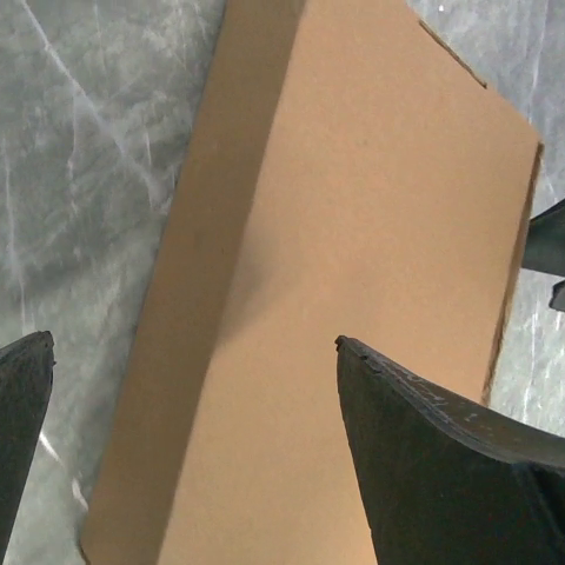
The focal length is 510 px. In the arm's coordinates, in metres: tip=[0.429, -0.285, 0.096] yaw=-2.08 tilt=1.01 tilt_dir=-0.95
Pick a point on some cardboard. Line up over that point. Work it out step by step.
Cardboard: at (352, 206)
Spot straight below the gripper: (96, 322)
Error right in the image: about 0.083 m
Error up in the image: about 0.049 m
Image right, in the arm's axes = (cos(yaw), sin(yaw)) = (cos(-2.08), sin(-2.08)) = (-0.487, -0.873)
Image up, in the arm's axes = (-sin(yaw), cos(yaw)) = (0.873, -0.487)
Move = error right * image right + error up * image up = 0.083 * (-0.487, -0.873) + 0.049 * (0.873, -0.487) = (0.002, -0.096) m
Goal = tip + move = (0.429, -0.285) + (0.002, -0.096) = (0.431, -0.381) m
Length of the move = sqrt(0.002^2 + (-0.096)^2) = 0.096 m
Lined up before the move (within 0.02 m)? 0.096 >= 0.02, so no
